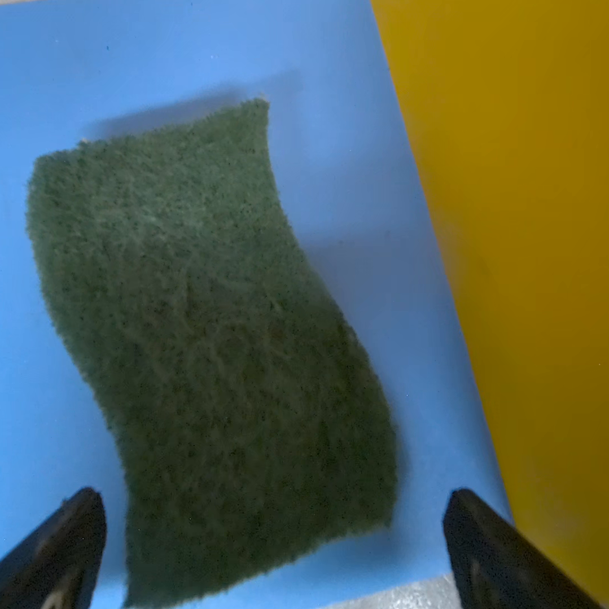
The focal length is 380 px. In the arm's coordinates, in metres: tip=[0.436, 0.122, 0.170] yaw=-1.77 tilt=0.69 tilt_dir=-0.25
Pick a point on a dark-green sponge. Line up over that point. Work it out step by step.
Dark-green sponge: pixel (118, 214)
Spot straight below the gripper: (270, 486)
Error right in the image ≈ -0.042 m
Error up in the image ≈ 0.070 m
Image right, in the arm's axes = (cos(yaw), sin(yaw)) = (cos(-1.77), sin(-1.77)) = (-0.198, -0.980)
Image up, in the arm's axes = (-sin(yaw), cos(yaw)) = (0.980, -0.198)
Move = error right · image right + error up · image up = -0.042 · (-0.198, -0.980) + 0.070 · (0.980, -0.198) = (0.077, 0.027) m
Target = tip + move = (0.436, 0.122) + (0.077, 0.027) = (0.513, 0.149) m
Distance to move = √(0.077² + 0.027²) = 0.082 m
Already lined up (within 0.02 m)? 0.082 ≥ 0.02, so no
